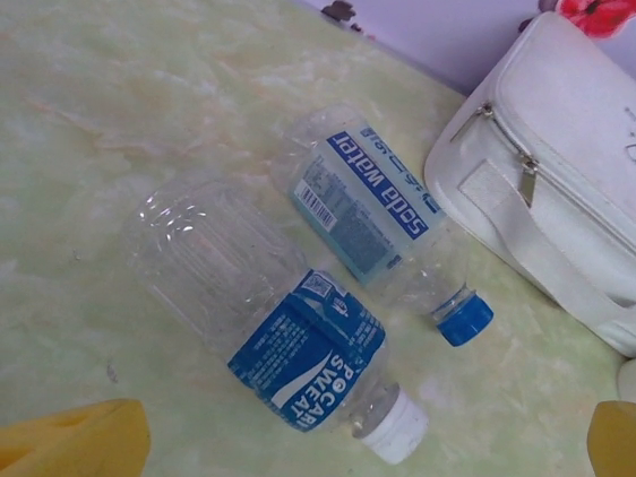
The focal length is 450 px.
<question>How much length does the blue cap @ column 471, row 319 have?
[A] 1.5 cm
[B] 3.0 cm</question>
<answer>[B] 3.0 cm</answer>
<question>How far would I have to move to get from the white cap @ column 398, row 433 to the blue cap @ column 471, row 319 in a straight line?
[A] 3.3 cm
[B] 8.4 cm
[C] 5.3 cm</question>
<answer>[B] 8.4 cm</answer>
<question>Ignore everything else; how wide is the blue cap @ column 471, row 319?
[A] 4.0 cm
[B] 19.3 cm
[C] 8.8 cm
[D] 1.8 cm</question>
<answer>[D] 1.8 cm</answer>
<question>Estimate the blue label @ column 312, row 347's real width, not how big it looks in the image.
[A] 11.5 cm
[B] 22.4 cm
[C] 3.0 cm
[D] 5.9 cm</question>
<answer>[D] 5.9 cm</answer>
